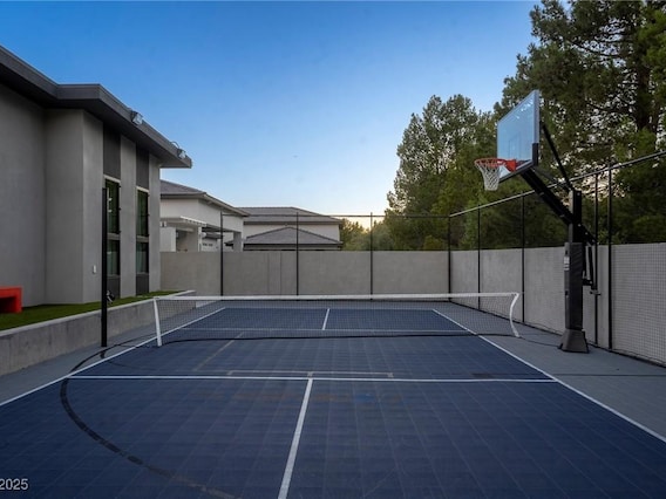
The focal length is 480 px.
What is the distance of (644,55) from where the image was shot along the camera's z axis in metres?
14.6

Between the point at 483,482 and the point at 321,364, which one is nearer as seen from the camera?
the point at 483,482

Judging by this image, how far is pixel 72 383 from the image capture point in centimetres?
723

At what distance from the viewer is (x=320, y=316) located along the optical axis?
15.6 meters

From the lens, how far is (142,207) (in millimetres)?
17476

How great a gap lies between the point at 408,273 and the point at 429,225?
7.66m

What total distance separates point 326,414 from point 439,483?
2017 mm

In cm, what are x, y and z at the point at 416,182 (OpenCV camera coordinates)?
(624, -501, 3553)

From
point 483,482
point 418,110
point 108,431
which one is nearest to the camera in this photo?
point 483,482

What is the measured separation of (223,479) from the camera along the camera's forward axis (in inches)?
163

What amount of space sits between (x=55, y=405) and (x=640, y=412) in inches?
291

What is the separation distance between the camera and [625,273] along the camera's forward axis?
916cm

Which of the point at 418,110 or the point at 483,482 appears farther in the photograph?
the point at 418,110

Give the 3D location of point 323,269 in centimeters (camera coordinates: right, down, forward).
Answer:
(-42, 87, 2035)

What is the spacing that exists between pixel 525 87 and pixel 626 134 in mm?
4148

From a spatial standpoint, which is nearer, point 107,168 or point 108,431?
point 108,431

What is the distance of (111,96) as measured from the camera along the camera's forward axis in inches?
510

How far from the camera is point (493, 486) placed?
4.03 meters

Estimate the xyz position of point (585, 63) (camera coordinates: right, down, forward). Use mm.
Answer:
(8605, -6328, 16212)

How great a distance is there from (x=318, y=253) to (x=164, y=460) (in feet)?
52.7

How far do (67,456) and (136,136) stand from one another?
1314 cm

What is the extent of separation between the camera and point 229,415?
19.0 ft

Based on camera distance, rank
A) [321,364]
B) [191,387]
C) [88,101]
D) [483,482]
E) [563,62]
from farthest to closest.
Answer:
[563,62] > [88,101] > [321,364] > [191,387] > [483,482]
